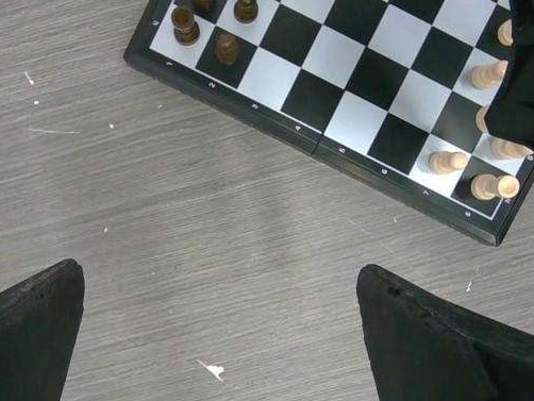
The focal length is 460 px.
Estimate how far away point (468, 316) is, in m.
0.097
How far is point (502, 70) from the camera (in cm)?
27.2
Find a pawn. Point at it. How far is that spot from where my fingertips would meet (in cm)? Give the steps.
Where the fingertips would meet: pixel (218, 271), depth ≈ 14.9 cm
Pawn: pixel (490, 187), depth ≈ 28.8 cm
Ahead = object depth - fingertip depth = 28.8 - 14.9 = 13.9 cm
Right of the fingertips ≈ 17.0 cm
Down from the fingertips ≈ -3.6 cm
Distance = √(ahead² + right² + down²) = √(13.9² + 17.0² + (-3.6)²) = 22.3 cm
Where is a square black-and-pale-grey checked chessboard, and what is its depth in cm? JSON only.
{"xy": [366, 43], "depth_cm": 30.1}
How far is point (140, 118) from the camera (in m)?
0.321
